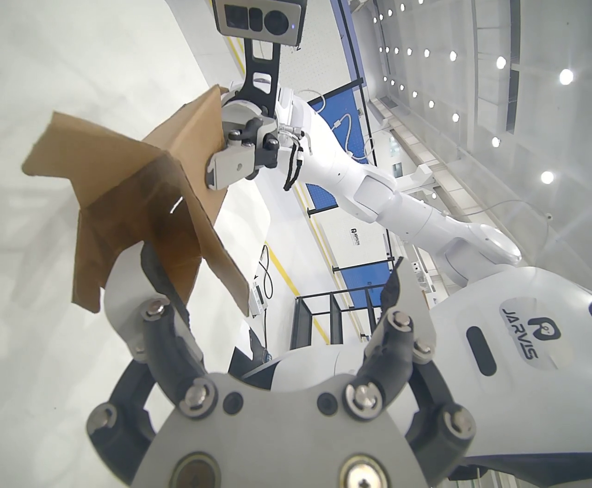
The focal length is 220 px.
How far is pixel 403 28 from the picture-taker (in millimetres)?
4546

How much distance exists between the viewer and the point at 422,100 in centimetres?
500.0

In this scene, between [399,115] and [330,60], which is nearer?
[330,60]

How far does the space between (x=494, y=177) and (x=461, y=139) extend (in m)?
1.072

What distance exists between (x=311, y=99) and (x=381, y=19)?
4570 millimetres

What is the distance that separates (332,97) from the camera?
8.089 ft

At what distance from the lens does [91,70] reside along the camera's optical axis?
0.260 m

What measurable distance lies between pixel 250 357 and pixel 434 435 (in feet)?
2.930

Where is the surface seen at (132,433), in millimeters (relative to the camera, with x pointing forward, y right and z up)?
(60, -44, -55)

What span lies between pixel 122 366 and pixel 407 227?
0.535 metres

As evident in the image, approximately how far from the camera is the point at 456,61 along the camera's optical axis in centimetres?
372.2

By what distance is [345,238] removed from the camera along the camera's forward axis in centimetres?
376.6

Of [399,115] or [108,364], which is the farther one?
[399,115]

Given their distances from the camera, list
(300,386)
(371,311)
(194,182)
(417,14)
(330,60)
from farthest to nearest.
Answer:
(417,14)
(330,60)
(371,311)
(300,386)
(194,182)

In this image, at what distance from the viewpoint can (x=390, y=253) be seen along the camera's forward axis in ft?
12.144

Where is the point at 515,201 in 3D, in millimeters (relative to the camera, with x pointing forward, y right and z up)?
(3543, 4026, 808)

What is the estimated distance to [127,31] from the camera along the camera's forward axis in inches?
12.58

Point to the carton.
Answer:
(138,207)
